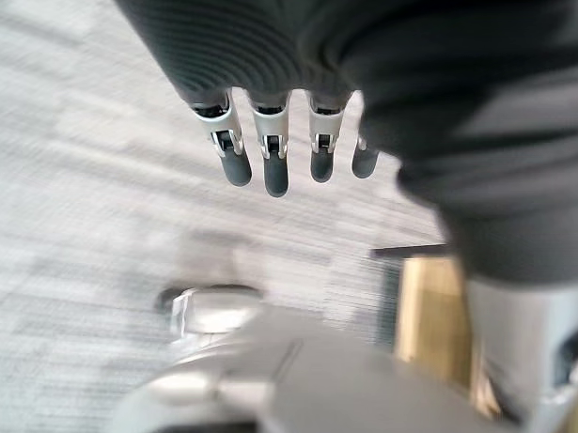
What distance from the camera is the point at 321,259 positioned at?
617 millimetres

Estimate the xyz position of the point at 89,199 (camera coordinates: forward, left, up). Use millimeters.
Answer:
(493, 335, 28)

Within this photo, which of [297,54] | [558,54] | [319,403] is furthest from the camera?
[319,403]

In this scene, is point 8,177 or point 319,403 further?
point 8,177

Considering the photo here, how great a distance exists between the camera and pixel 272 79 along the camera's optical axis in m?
0.079

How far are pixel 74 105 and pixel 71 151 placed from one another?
7.9 cm

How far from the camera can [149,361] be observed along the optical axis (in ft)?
1.611

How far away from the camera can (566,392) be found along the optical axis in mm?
59

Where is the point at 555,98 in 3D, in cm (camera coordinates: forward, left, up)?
(4.0, -3.9, 1.7)

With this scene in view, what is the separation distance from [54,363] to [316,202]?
1.757 ft

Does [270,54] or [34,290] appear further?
[34,290]

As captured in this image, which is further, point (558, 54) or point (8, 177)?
point (8, 177)

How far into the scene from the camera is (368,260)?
2.148 feet

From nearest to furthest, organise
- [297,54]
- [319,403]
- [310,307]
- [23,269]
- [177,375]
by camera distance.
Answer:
1. [297,54]
2. [319,403]
3. [177,375]
4. [23,269]
5. [310,307]

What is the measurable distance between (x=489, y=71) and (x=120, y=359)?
59.8 cm

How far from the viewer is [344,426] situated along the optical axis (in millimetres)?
79

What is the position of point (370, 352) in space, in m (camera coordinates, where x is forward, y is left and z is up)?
(0.111, -0.033, -0.055)

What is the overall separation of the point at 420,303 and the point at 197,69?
59.9cm

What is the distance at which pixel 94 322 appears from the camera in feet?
1.558

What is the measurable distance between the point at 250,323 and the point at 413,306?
1.679ft

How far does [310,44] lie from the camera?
57 mm

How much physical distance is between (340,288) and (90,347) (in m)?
0.469

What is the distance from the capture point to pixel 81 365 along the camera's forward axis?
46.0 cm
